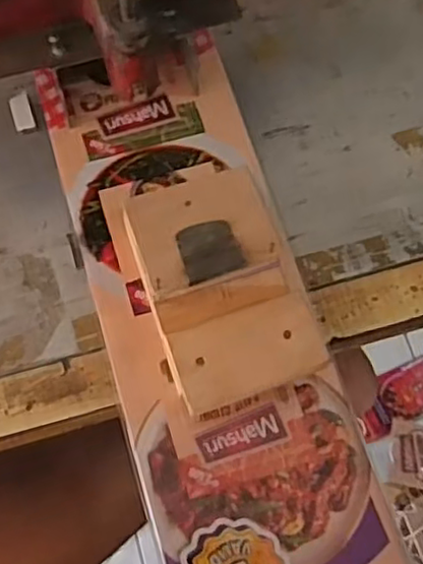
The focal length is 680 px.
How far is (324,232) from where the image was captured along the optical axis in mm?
430

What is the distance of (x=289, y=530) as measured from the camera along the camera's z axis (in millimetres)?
357

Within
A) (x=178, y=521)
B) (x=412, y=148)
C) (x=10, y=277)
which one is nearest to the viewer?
(x=178, y=521)

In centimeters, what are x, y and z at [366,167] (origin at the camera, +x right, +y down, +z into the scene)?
(9.9, -7.3, 44.8)

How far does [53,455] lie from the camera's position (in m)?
0.529

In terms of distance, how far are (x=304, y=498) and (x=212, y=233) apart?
6.10 inches

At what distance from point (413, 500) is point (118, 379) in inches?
37.78

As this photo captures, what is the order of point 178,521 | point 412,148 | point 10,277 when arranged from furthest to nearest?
point 412,148 > point 10,277 > point 178,521

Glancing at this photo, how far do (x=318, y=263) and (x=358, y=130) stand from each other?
0.100 metres

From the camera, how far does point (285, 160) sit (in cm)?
44.7

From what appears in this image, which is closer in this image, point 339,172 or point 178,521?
point 178,521

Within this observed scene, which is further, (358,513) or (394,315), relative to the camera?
(394,315)

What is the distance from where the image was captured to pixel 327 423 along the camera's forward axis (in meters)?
0.381

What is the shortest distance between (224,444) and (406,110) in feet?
0.836

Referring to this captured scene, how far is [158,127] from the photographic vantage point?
0.453m

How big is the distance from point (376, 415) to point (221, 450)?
0.979 metres

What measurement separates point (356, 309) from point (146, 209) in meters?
0.140

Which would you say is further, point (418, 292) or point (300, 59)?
point (300, 59)

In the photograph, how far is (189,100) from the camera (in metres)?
0.461

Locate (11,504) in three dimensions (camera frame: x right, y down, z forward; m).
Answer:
(-0.156, 0.173, 0.509)

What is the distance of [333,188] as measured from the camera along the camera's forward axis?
44.2cm

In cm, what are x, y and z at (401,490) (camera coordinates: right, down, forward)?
(34.1, 37.5, 120.8)

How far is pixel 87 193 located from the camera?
431 millimetres
